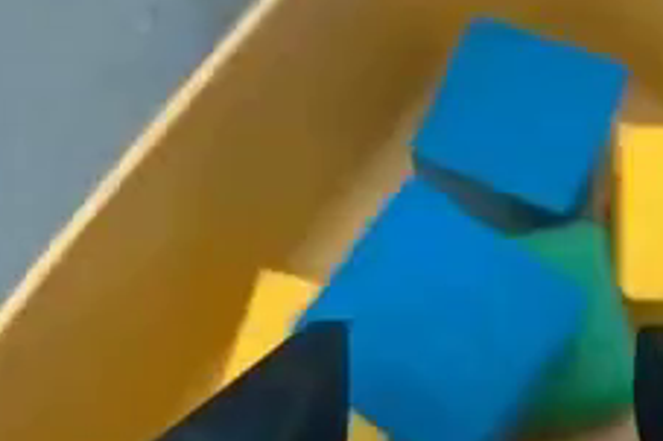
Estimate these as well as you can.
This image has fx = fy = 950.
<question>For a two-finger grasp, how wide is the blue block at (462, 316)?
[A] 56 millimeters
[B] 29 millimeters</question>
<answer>B</answer>
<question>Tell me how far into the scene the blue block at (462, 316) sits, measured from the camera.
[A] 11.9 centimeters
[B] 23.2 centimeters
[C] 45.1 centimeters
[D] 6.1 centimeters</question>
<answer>A</answer>
